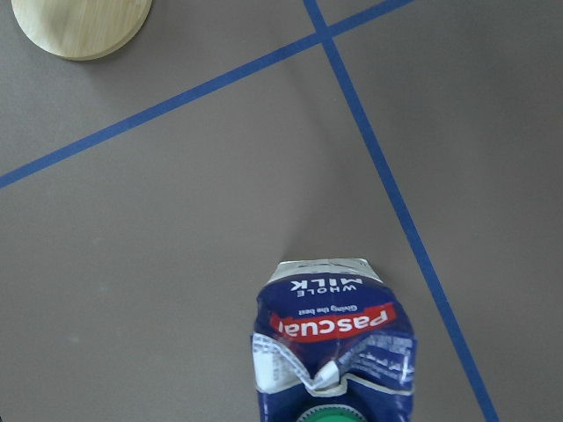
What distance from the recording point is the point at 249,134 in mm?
346

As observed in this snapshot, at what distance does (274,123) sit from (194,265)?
138 millimetres

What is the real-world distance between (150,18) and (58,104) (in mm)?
111

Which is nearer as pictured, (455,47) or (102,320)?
(455,47)

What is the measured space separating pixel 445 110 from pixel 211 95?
0.639 feet

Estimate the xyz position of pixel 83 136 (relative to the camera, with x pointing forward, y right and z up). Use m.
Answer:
(0.358, -0.174, 0.067)

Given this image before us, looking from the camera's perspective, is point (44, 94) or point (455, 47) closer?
point (455, 47)

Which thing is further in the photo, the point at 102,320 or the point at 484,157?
the point at 102,320

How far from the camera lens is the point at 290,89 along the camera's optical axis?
344mm

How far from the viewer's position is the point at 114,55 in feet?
1.171

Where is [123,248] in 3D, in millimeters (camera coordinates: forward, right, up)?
(354, -137, -30)

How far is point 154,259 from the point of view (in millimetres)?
352

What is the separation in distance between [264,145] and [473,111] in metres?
0.173

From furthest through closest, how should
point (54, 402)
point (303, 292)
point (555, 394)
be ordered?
point (54, 402), point (555, 394), point (303, 292)

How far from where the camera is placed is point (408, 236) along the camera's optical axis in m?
0.335

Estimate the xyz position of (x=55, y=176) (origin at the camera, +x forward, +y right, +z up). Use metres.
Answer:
(0.360, -0.199, 0.033)

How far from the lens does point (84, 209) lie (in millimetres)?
358

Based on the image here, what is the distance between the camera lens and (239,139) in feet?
1.139

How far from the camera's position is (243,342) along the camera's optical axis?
1.135 ft

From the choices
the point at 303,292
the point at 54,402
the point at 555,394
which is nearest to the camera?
the point at 303,292

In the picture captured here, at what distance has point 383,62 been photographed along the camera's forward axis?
1.109 ft

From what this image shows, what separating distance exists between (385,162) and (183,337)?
225mm

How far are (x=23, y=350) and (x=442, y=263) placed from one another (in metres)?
0.370
